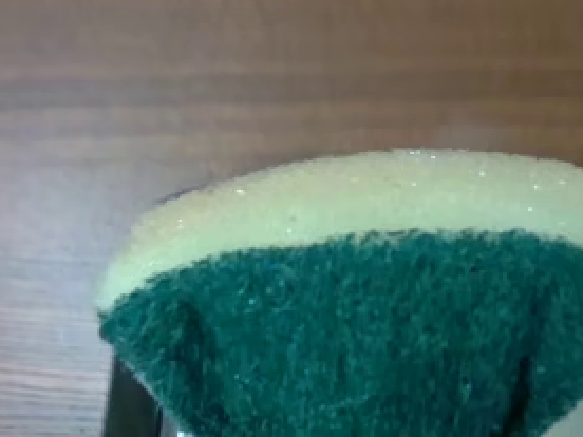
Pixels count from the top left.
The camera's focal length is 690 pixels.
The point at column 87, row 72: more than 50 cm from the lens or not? No
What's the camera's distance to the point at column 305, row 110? 30.8 cm
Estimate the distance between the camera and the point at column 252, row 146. 30.7 cm
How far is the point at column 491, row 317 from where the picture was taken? 5.9 cm
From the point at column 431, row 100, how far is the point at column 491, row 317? 25.3 cm
